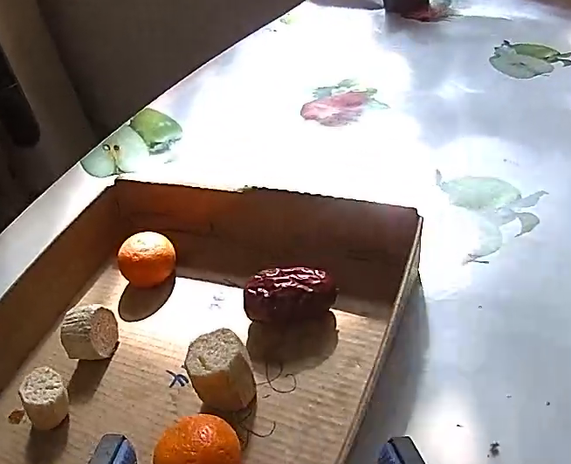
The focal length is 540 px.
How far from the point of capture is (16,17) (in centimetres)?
160.1

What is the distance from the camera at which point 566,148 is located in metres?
0.336

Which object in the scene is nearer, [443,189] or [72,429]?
[72,429]

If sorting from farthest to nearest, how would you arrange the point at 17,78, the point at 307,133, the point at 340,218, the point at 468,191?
the point at 17,78 > the point at 307,133 > the point at 468,191 > the point at 340,218

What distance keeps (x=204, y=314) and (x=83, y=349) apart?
0.218 ft

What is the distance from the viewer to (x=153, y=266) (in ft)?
0.962

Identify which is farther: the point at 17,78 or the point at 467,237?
the point at 17,78

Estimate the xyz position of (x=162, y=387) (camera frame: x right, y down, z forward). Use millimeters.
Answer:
(-59, 74, 244)

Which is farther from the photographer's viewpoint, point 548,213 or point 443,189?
point 443,189

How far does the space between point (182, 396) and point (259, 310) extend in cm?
5.4

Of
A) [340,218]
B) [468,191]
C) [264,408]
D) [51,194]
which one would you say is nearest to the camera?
[264,408]

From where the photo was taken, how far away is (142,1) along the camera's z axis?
162.9 centimetres

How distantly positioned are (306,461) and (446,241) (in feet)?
0.483

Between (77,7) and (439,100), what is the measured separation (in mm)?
1772

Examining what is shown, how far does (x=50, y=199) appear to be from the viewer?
0.368 metres

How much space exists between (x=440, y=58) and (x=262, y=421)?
390mm

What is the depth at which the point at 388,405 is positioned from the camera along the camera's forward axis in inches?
8.63

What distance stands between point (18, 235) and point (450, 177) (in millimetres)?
295

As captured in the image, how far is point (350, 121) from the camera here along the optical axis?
410mm

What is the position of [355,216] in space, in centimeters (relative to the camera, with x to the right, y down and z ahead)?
(3.6, -0.8, 27.1)

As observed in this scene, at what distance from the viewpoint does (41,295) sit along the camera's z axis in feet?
0.962

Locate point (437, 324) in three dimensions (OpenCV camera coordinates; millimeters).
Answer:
(73, 43, 247)

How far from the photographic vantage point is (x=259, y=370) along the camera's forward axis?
0.242 metres
